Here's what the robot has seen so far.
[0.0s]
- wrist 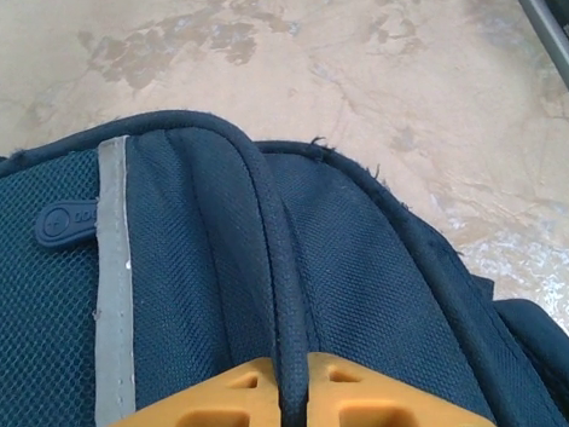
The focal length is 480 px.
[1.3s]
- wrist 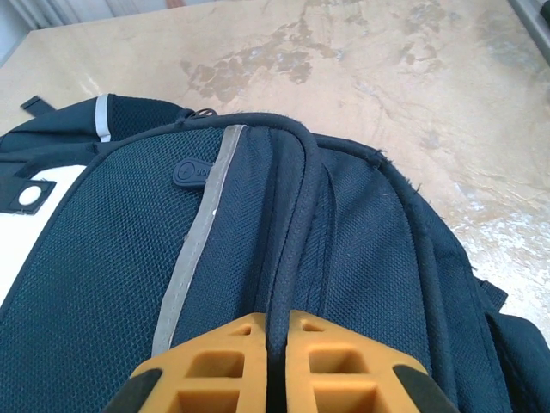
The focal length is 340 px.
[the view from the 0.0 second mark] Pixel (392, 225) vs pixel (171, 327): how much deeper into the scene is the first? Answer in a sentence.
The extra depth of pixel (392, 225) over pixel (171, 327) is 2.1 cm.
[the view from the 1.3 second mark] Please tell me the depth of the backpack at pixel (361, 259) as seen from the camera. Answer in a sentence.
In camera coordinates, the backpack at pixel (361, 259) has a depth of 12.2 cm.
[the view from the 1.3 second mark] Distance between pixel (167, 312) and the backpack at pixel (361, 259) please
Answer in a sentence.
The distance from pixel (167, 312) to the backpack at pixel (361, 259) is 7.2 cm.
